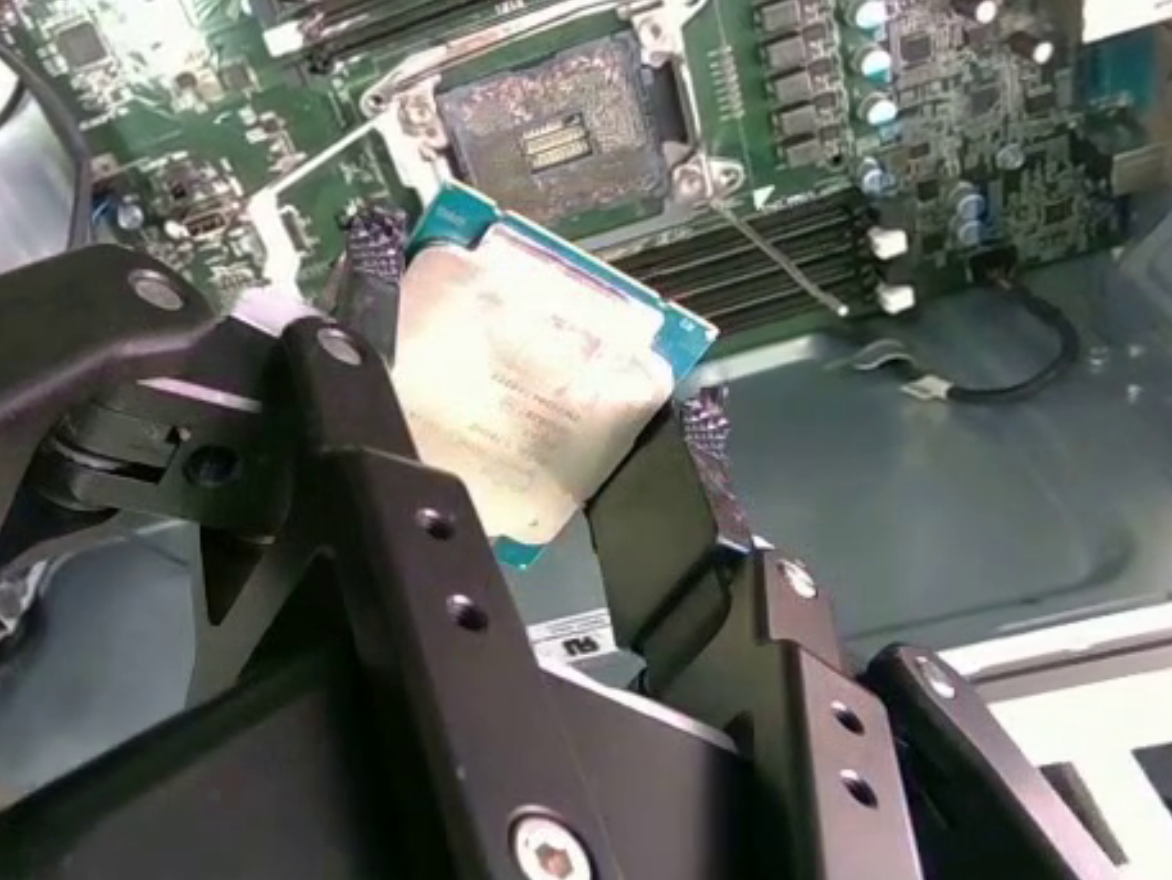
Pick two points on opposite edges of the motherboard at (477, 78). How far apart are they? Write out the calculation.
Real size ≈ 31.3 cm
Edges: (52, 78), (1152, 78)
Size in the image = 1152 - 52 = 1100 px
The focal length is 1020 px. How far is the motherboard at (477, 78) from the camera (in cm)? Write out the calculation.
Distance = focal length * real size / size in the image = 1020 * 31.3 / 1100 = 29.0 cm
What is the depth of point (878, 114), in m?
0.29
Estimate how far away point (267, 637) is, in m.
0.09
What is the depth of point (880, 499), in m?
0.28
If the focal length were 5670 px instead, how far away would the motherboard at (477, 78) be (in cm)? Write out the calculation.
Distance = focal length * real size / size in the image = 5670 * 31.3 / 1100 = 161.3 cm
